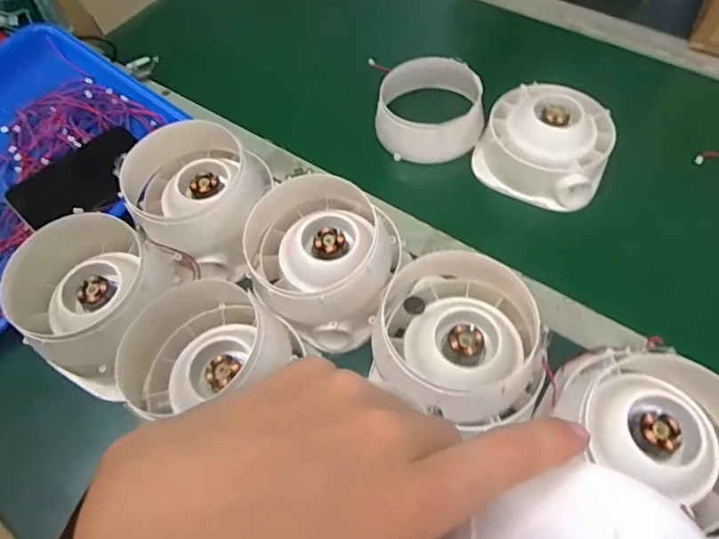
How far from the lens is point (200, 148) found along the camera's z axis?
527 mm

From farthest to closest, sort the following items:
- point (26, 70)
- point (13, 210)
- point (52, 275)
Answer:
point (26, 70)
point (13, 210)
point (52, 275)

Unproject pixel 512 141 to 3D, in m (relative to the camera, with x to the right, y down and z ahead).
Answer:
(0.163, -0.135, 0.546)

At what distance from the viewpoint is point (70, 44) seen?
1.967 feet

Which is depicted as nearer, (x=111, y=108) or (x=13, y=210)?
(x=13, y=210)

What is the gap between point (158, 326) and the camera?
423 millimetres

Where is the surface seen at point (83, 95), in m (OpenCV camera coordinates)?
(-0.323, -0.203, 0.593)

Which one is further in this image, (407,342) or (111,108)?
(111,108)

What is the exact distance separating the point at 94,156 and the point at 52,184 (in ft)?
0.179

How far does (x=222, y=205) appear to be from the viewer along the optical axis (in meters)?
0.450

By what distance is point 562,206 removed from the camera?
1.804 feet

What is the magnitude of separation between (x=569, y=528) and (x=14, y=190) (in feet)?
1.915

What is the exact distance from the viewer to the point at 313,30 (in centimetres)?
90.7

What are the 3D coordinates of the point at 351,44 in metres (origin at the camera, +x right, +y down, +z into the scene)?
(-0.016, -0.410, 0.934)

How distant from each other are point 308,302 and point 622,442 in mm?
248

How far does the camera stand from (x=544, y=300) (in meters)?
0.491

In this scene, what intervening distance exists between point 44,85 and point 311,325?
445 mm

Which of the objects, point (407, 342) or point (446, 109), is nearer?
point (407, 342)

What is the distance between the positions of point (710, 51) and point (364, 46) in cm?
53.9

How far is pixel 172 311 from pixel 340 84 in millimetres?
658

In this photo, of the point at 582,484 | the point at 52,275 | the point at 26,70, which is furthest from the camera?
the point at 26,70

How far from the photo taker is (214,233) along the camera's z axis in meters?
0.454

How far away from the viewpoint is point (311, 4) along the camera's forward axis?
0.906m
